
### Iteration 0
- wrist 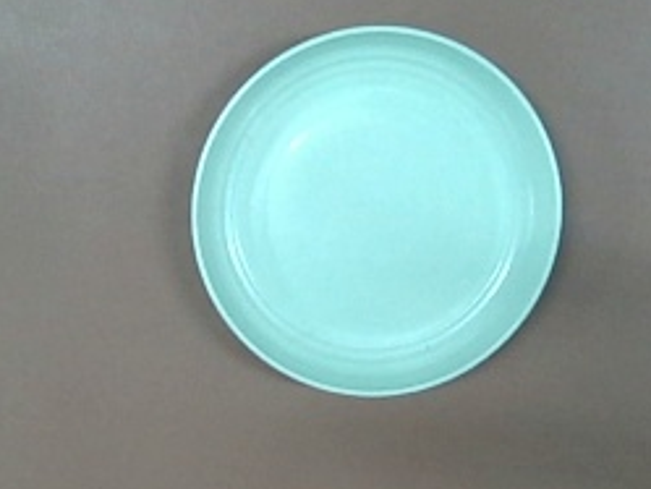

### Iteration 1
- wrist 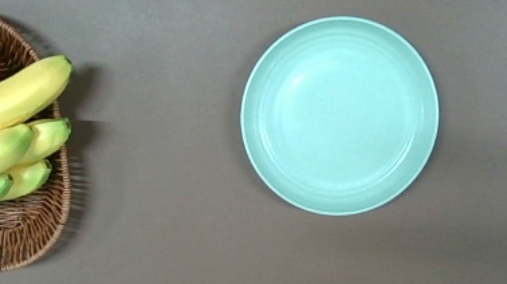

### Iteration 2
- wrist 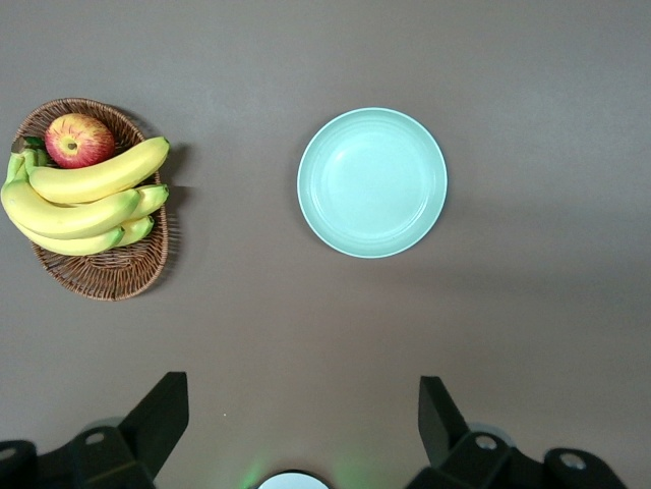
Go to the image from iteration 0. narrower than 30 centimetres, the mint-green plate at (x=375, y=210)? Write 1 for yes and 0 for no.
1
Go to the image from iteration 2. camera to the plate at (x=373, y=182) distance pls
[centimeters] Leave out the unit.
54.8
